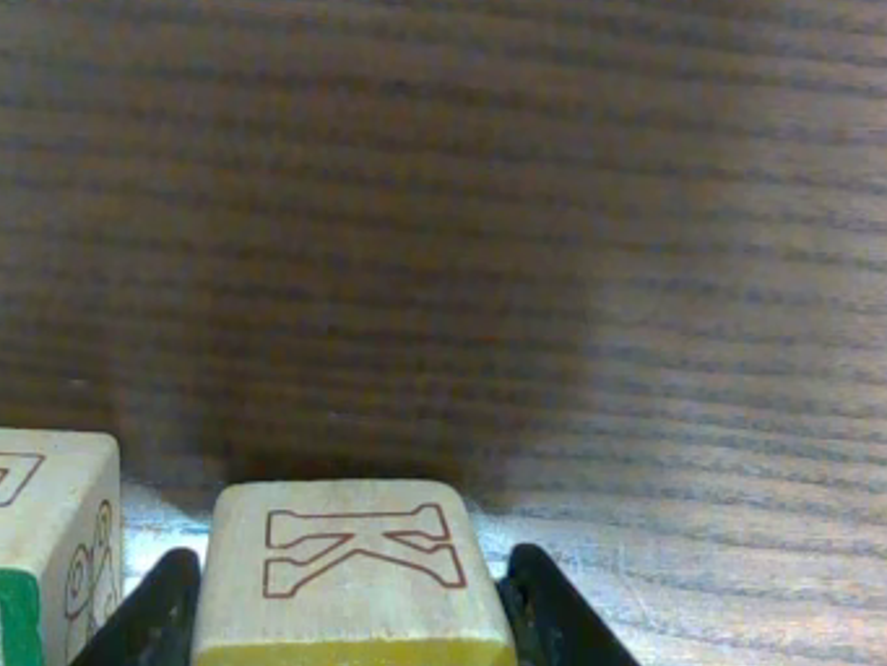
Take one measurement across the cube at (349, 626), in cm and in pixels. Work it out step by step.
True size ≈ 2.8 cm
Endpoints: (196, 626), (508, 626)
Size in pixels = 508 − 196 = 312 px
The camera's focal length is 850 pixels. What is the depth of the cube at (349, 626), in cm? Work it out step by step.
Distance = focal length × true size ÷ size in pixels = 850 × 2.8 ÷ 312 = 7.6 cm
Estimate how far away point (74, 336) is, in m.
0.10
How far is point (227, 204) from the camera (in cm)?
9.7
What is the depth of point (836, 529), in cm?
10.9
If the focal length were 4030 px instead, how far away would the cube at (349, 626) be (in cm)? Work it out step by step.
Distance = focal length × true size ÷ size in pixels = 4030 × 2.8 ÷ 312 = 36.2 cm
